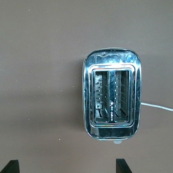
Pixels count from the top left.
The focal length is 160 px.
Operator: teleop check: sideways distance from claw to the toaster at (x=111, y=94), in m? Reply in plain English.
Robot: Approximately 0.103 m right.
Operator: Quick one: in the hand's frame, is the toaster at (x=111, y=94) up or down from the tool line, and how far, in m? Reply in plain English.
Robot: Target offset 0.048 m up.
